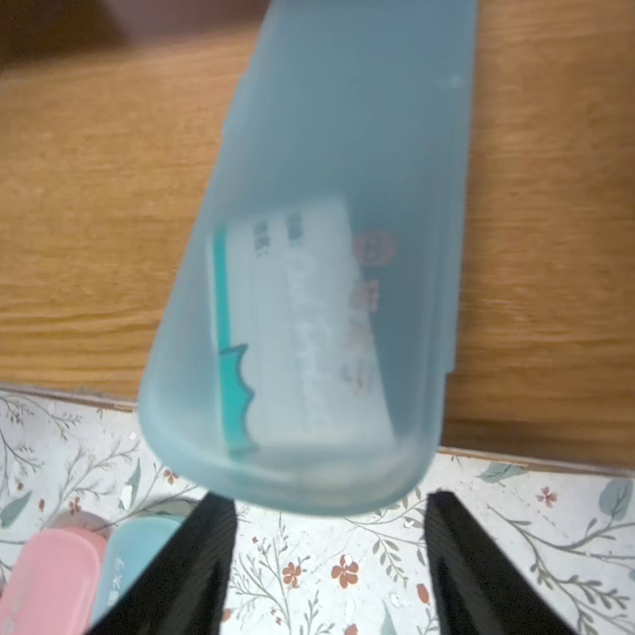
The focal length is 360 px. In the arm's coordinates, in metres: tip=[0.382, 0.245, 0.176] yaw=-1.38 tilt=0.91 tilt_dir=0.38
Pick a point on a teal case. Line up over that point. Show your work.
Teal case: at (319, 275)
Spot straight below the gripper: (330, 516)
Offset right in the picture ≈ 0.004 m
Offset up in the picture ≈ 0.051 m
Picture right, in the arm's axes = (cos(yaw), sin(yaw)) = (cos(-1.38), sin(-1.38)) = (0.190, -0.982)
Picture up, in the arm's axes = (-sin(yaw), cos(yaw)) = (0.982, 0.190)
Move = offset right × picture right + offset up × picture up = 0.004 × (0.190, -0.982) + 0.051 × (0.982, 0.190) = (0.051, 0.006) m
New position = tip + move = (0.382, 0.245) + (0.051, 0.006) = (0.433, 0.251) m
Length of the move = √(0.051² + 0.006²) = 0.051 m
Lined up to begin with (within 0.02 m)? 0.051 ≥ 0.02, so no
